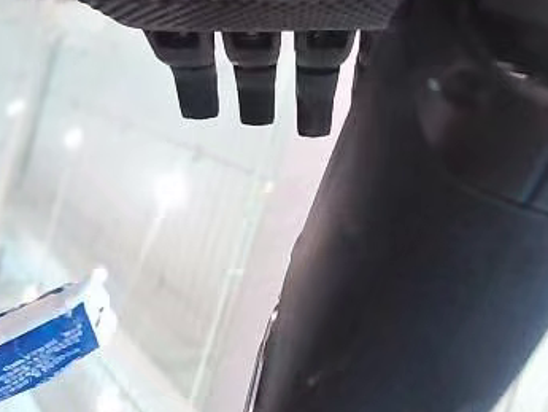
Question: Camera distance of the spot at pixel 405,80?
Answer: Roughly 5.2 centimeters.

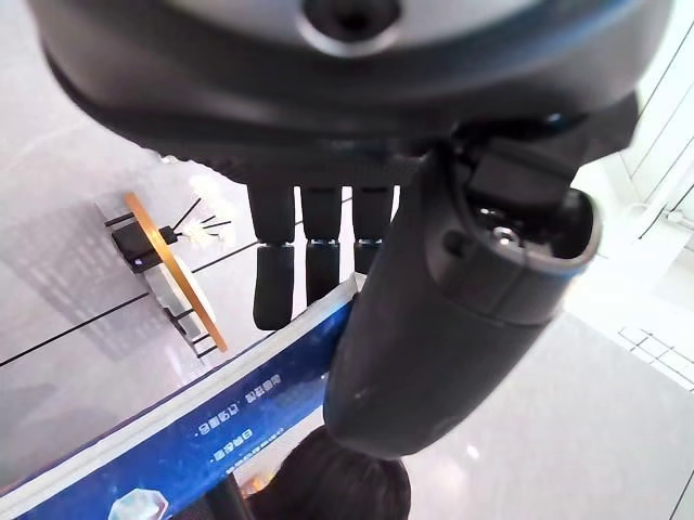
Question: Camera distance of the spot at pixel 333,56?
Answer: Roughly 3.9 centimeters.

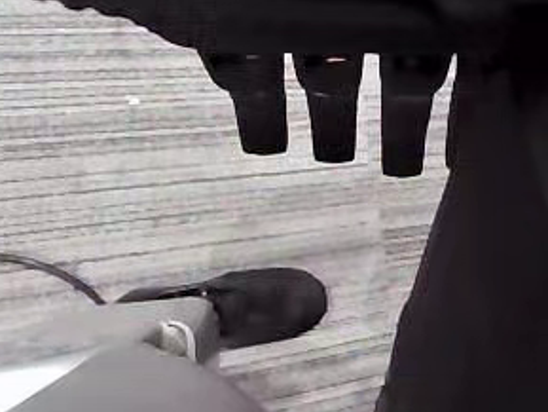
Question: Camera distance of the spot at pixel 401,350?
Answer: Roughly 9.2 centimeters.

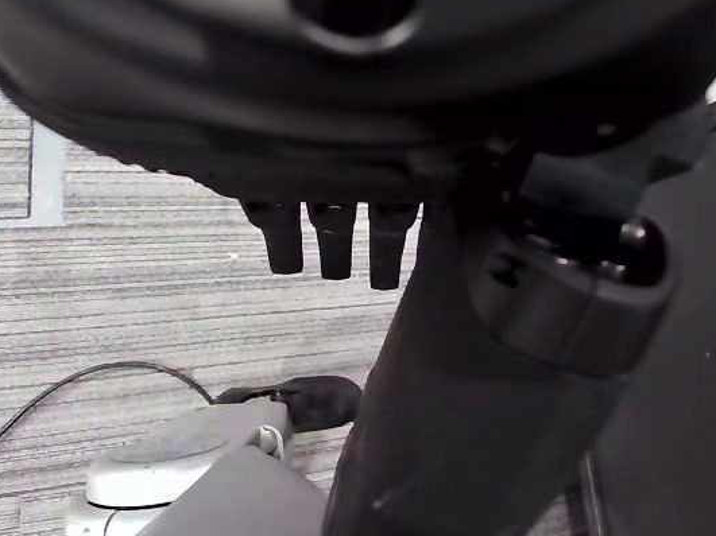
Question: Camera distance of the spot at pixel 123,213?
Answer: Roughly 56.4 centimeters.

